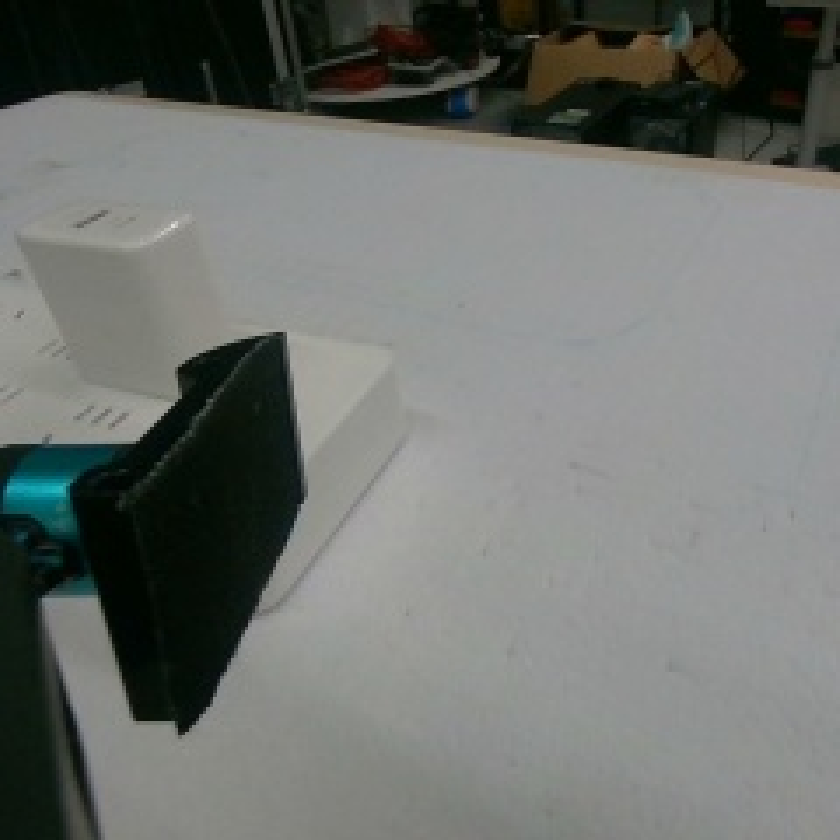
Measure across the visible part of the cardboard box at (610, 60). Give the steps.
Physical size ≈ 68.4 cm
Edge pixels: (534, 66), (729, 51)
Size in pixels = √((729 − 534)² + (66 − 51)²) = 196 px
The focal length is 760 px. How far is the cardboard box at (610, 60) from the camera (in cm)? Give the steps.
Depth = focal length × physical size ÷ size in pixels = 760 × 68.4 ÷ 196 = 265.2 cm
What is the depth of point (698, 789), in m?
0.156
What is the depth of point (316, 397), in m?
0.219
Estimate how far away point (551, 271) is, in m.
0.346
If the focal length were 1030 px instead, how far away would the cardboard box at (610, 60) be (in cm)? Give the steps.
Depth = focal length × physical size ÷ size in pixels = 1030 × 68.4 ÷ 196 = 359.4 cm
